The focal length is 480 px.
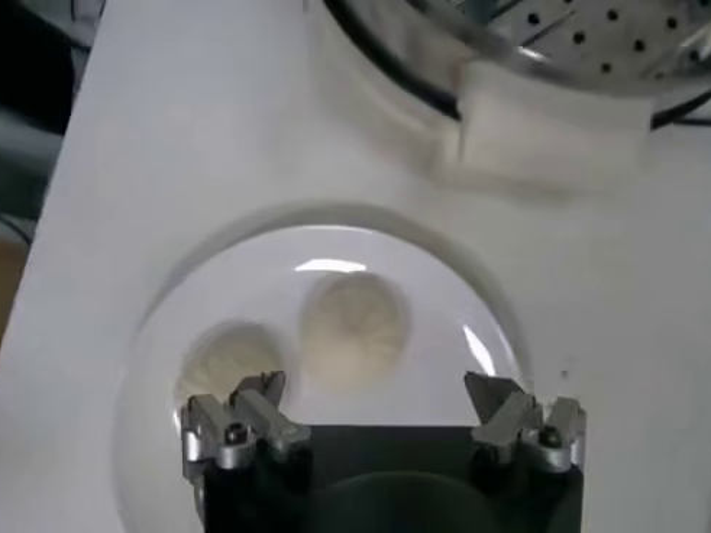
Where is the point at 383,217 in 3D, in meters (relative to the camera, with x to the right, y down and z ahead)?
(0.022, -0.040, 0.396)

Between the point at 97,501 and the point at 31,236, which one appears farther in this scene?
the point at 31,236

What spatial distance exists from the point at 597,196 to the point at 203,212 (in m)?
0.332

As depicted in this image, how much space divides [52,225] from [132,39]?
16.3 cm

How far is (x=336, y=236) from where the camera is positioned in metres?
0.371

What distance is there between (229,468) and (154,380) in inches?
9.55

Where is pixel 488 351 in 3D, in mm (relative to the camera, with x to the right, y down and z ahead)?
(105, 67, 380)

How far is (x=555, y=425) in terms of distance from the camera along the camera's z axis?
6.18 inches

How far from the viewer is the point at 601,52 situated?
270mm

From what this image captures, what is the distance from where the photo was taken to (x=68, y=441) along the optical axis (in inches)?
14.11

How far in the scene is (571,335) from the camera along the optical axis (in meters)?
0.402

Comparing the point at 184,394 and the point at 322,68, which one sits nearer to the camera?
the point at 184,394

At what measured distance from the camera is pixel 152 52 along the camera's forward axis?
39.1 centimetres

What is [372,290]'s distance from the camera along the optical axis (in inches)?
15.08

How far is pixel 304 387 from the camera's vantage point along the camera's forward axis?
1.236 feet

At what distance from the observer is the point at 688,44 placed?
275mm

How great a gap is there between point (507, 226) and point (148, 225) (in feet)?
0.960

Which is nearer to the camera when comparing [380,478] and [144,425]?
[380,478]

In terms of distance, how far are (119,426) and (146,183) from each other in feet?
0.609

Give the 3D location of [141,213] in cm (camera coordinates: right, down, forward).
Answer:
(-17.0, -4.2, 37.8)

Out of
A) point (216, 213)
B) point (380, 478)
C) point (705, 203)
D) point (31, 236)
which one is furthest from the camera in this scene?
point (31, 236)

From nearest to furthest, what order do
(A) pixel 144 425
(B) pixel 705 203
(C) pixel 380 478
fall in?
(C) pixel 380 478 → (A) pixel 144 425 → (B) pixel 705 203

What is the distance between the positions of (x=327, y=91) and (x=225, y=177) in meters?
0.111
